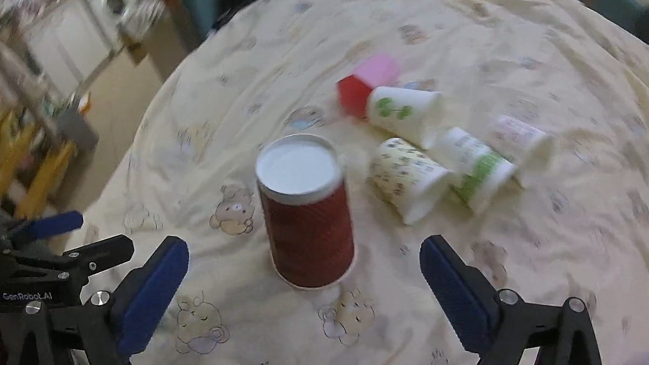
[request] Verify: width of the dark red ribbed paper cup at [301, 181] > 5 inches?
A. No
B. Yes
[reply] A
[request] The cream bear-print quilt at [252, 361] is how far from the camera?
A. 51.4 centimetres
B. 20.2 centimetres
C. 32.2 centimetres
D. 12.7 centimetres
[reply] B
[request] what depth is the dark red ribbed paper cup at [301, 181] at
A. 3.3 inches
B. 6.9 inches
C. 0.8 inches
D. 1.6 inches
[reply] B
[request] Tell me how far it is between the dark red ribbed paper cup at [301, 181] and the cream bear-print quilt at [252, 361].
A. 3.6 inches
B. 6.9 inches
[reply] B
